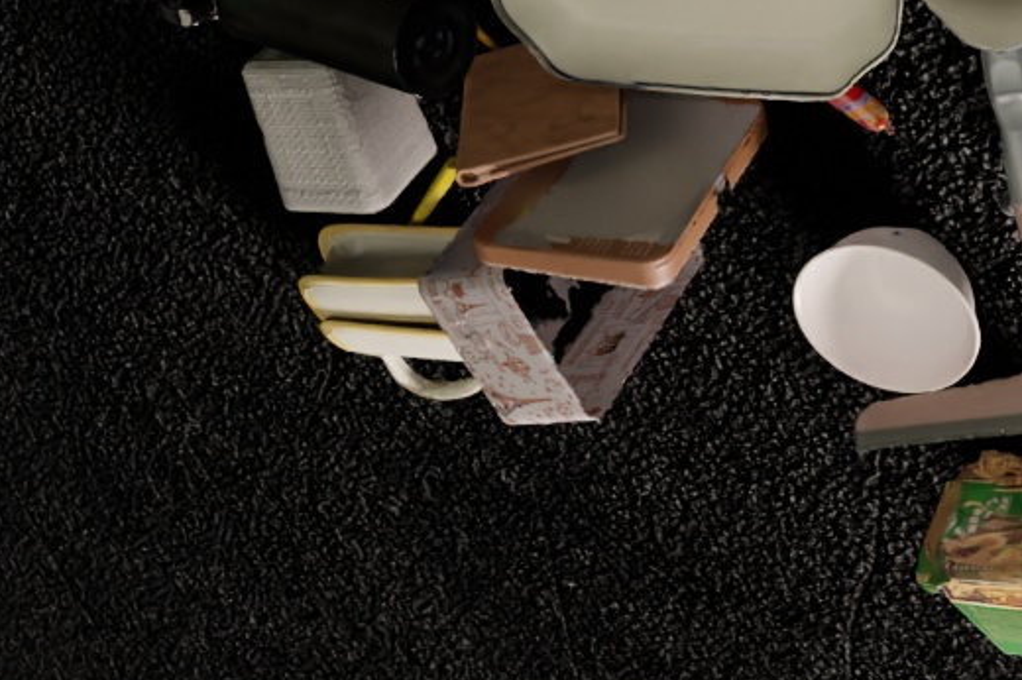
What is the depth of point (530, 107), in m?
1.127
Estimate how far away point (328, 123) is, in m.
1.212
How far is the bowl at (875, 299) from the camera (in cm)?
113.5
